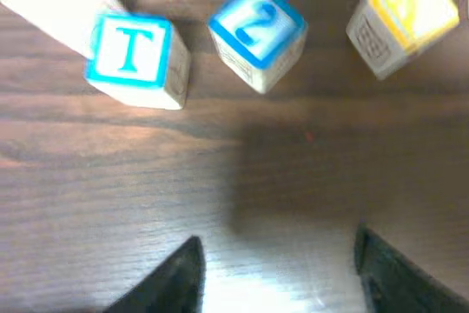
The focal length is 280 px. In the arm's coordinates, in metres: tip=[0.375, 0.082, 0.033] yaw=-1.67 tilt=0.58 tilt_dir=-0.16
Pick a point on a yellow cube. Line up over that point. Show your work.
Yellow cube: pixel (402, 27)
Going straight down, the gripper lands at: (270, 240)
Error right in the image ≈ 0.054 m
Error up in the image ≈ 0.091 m
Image right, in the arm's axes = (cos(yaw), sin(yaw)) = (cos(-1.67), sin(-1.67)) = (-0.099, -0.995)
Image up, in the arm's axes = (-sin(yaw), cos(yaw)) = (0.995, -0.099)
Move = error right × image right + error up × image up = 0.054 × (-0.099, -0.995) + 0.091 × (0.995, -0.099) = (0.085, -0.063) m
Target = tip + move = (0.375, 0.082) + (0.085, -0.063) = (0.460, 0.019) m
Length of the move = √(0.085² + (-0.063)²) = 0.106 m
Lined up before the move (within 0.02 m)? 0.106 ≥ 0.02, so no
